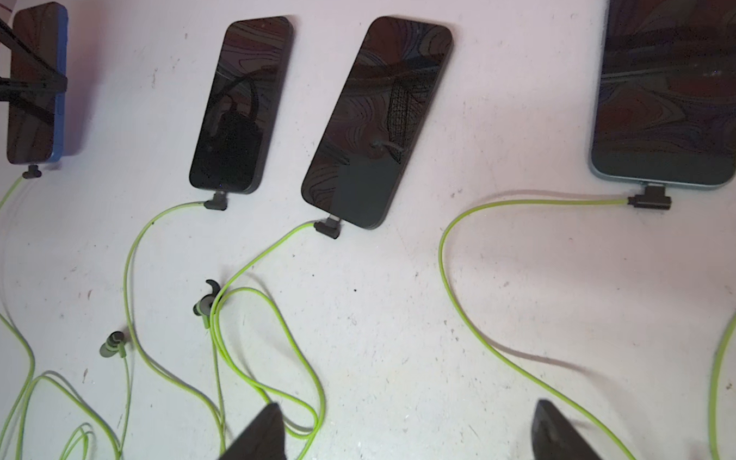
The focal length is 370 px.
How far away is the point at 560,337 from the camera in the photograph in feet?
0.652

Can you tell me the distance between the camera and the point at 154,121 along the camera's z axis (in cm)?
37.6

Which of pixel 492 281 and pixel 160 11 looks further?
pixel 160 11

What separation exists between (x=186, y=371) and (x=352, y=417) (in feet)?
0.462

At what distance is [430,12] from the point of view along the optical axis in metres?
0.275

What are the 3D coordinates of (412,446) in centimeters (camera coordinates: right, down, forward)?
(2.8, 12.0, 22.2)

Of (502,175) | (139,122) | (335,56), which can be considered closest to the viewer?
(502,175)

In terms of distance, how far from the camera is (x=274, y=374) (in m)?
0.269

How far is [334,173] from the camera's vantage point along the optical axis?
0.275 m

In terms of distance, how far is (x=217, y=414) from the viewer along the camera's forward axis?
11.10 inches

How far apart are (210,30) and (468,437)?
0.397 m

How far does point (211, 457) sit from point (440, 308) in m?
0.190

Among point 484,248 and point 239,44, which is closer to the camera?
point 484,248

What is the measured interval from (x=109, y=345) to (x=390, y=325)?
0.235 metres

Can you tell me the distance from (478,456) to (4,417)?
0.418 meters

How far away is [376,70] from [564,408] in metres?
0.242

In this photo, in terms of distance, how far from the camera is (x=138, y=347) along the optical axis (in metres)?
0.325

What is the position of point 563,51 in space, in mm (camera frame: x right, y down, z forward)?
(132, -112, 227)

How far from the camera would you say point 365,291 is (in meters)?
0.253

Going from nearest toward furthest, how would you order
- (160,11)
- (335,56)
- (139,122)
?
(335,56)
(139,122)
(160,11)

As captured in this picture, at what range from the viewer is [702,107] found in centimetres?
18.2

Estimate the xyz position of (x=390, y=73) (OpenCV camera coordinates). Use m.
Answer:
(0.018, -0.110, 0.271)

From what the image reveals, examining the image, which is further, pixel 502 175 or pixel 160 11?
pixel 160 11
